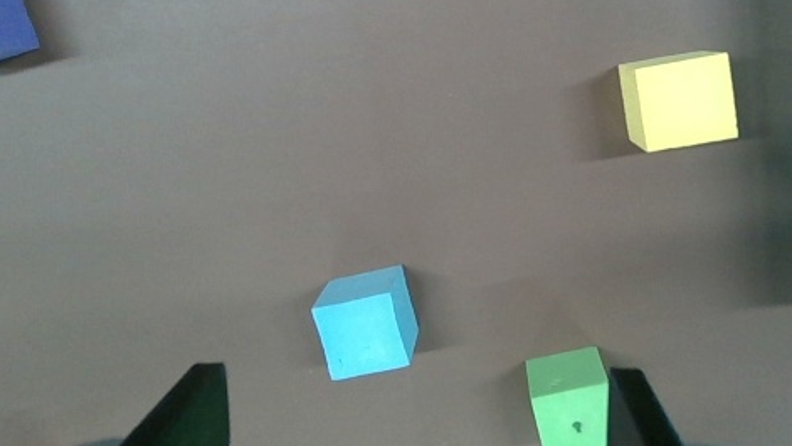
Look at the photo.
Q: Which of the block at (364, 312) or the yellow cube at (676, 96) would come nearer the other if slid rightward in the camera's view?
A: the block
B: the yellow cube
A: A
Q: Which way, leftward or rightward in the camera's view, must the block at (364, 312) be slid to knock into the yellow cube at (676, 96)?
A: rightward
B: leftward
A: A
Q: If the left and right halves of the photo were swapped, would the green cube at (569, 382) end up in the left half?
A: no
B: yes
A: B
